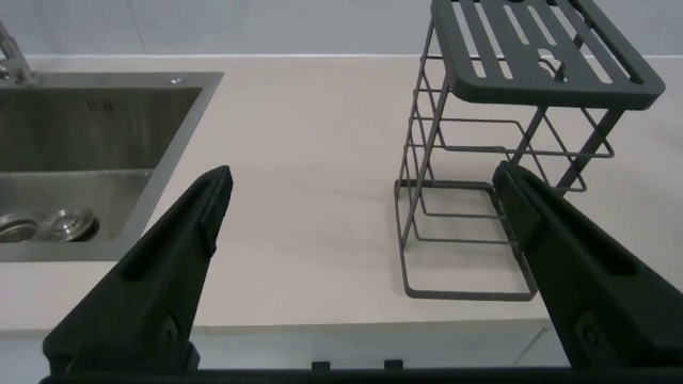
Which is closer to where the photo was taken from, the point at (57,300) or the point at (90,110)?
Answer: the point at (57,300)
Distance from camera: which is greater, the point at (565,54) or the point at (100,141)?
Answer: the point at (100,141)
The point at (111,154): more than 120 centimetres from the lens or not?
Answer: no
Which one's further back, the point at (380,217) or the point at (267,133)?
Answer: the point at (267,133)
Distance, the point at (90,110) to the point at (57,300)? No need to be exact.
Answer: 43 centimetres
